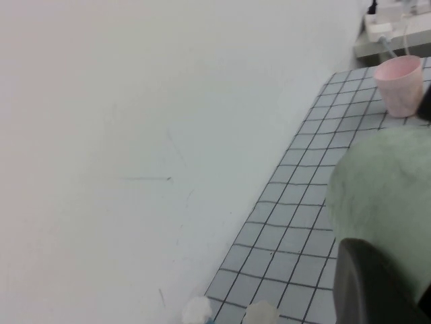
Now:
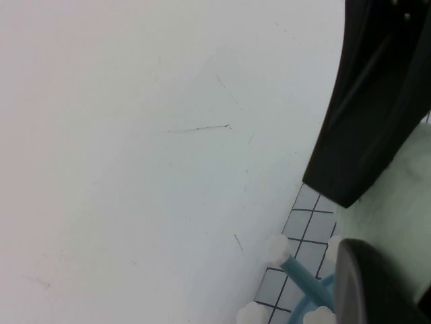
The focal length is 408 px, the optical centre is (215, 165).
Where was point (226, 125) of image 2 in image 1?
[168, 178]
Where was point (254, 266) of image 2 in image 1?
[174, 323]
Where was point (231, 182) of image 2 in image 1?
[164, 235]
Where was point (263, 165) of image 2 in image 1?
[198, 222]
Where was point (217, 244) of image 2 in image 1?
[141, 297]
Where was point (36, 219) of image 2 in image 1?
out of view
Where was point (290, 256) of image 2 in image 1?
[209, 319]
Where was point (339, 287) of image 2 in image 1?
on the gripper
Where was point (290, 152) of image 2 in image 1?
[225, 213]
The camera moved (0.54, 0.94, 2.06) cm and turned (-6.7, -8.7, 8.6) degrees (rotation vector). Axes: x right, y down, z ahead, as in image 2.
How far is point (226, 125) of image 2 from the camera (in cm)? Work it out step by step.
In image 1: (168, 178)
Lens distortion: small
Without the rotation = (168, 178) rotated by (6.7, 8.7, -8.6) degrees = (229, 133)
Shift in y = 133 - 125 = 8 px, too small to triangulate
Estimated depth ≈ 58.2 cm
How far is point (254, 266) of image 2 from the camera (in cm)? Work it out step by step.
In image 1: (174, 323)
Lens distortion: small
Without the rotation = (174, 323) rotated by (6.7, 8.7, -8.6) degrees = (256, 270)
Shift in y = 270 - 266 = 4 px, too small to triangulate
Estimated depth ≈ 60.1 cm
